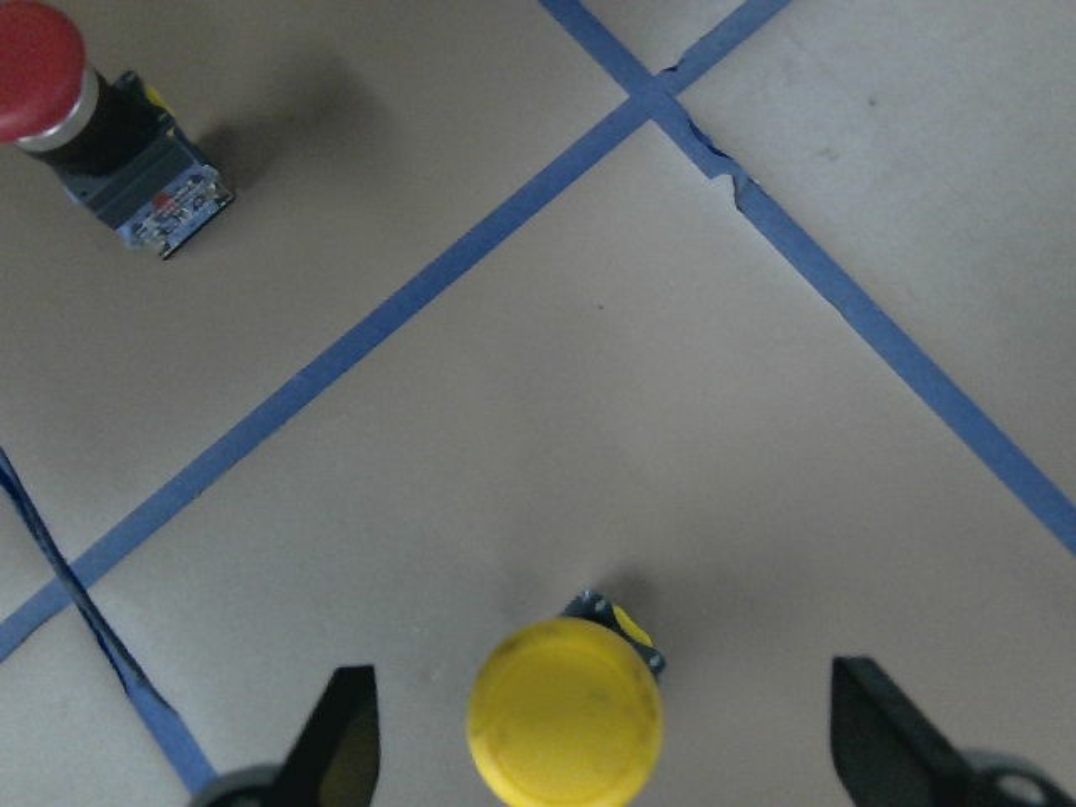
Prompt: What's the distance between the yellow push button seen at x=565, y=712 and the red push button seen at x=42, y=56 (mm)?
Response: 205

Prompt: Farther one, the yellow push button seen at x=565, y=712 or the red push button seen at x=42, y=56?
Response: red push button

